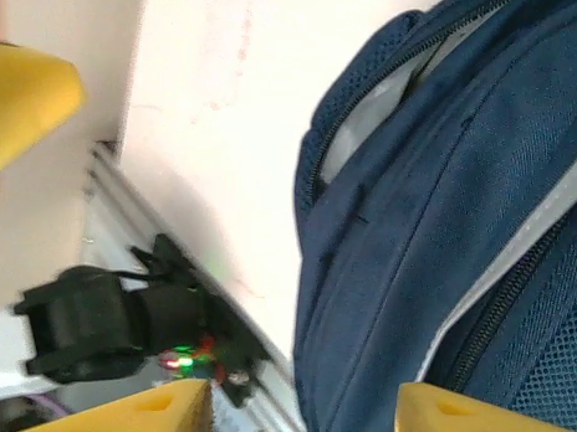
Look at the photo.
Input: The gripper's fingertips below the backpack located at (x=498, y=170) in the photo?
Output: yes
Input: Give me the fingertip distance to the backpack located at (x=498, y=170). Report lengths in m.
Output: 0.118 m
